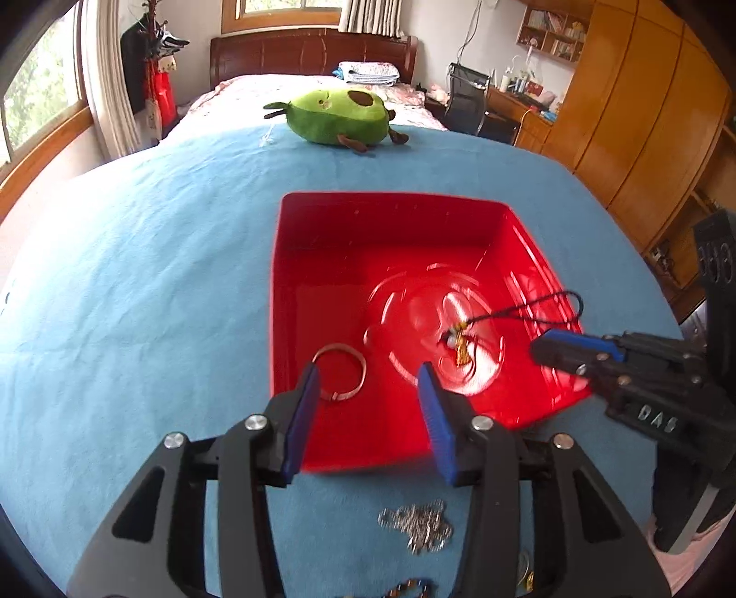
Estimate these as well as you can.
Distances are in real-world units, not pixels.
Q1. What distance is there between the spot at pixel [230, 511] and the spot at pixel [267, 266]? Roughly is fine.
A1. Roughly 25 centimetres in a straight line.

Q2. Say how far the spot at pixel [407, 407] is from the spot at pixel [429, 406]. Roughly is fine.
A2. That's roughly 12 centimetres.

Q3. If I'm looking through this camera, how far away is the spot at pixel [267, 266]? Roughly is fine.
A3. I'd estimate 27 centimetres.

Q4. Camera-wise, the spot at pixel [432, 73] or the spot at pixel [230, 511], which is closer?
A4. The spot at pixel [230, 511] is nearer the lens.

Q5. The spot at pixel [407, 407] — depth? Roughly is fine.
A5. Its depth is about 21 centimetres.

Q6. What's the depth to the spot at pixel [176, 232]? Roughly is fine.
A6. Around 28 centimetres.

